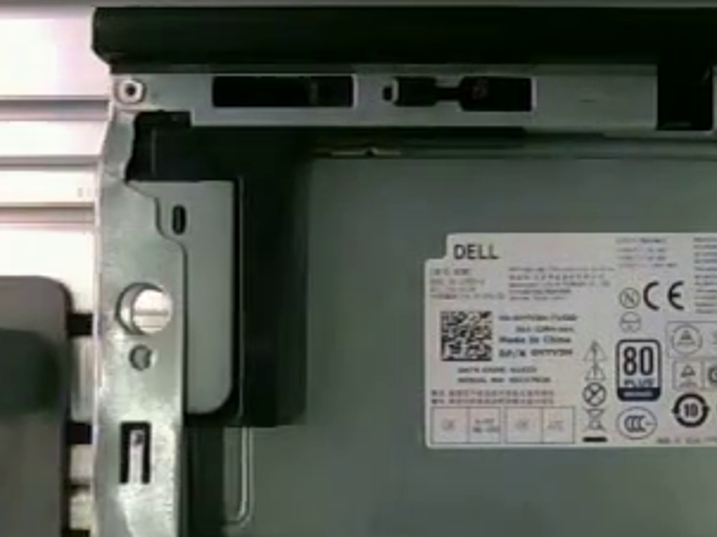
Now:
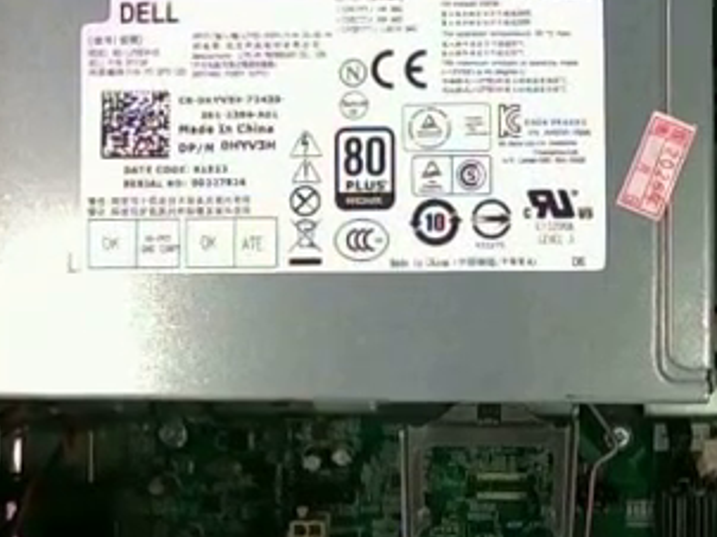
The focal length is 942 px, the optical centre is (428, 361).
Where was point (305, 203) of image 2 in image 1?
[594, 395]
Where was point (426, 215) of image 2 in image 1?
[684, 404]
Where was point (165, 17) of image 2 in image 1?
[488, 255]
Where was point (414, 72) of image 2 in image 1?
[674, 297]
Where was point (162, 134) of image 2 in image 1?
[487, 343]
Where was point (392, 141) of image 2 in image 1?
[659, 349]
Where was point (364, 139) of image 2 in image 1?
[638, 347]
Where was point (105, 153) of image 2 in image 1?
[444, 357]
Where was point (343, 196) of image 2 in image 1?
[622, 390]
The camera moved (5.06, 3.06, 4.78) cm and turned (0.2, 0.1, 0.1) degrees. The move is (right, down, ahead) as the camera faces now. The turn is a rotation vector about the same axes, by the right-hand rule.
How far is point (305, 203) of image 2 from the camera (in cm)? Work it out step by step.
Same point in image 1: (594, 395)
Lens distortion: small
Without the rotation = (594, 395) rotated by (-0.2, -0.1, -0.1) degrees = (592, 398)
Disparity in x = 592 - 305 = 287 px
Pixels from centre = 592 - 428 = 164 px
Depth = (focal length × move right - pixels from centre × move ahead) / disparity = (942 × 5.06 - 164 × 4.78) / 287 = (4766.52 - 783.92) / 287 = 3982.6 / 287 = 13.9 cm
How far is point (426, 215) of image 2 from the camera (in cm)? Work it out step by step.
Same point in image 1: (684, 404)
Lens distortion: small
Without the rotation = (684, 404) rotated by (-0.2, -0.1, -0.1) degrees = (682, 407)
Disparity in x = 682 - 426 = 256 px
Pixels from centre = 682 - 428 = 254 px
Depth = (focal length × move right - pixels from centre × move ahead) / disparity = (942 × 5.06 - 254 × 4.78) / 256 = (4766.52 - 1214.12) / 256 = 3552.4 / 256 = 13.9 cm
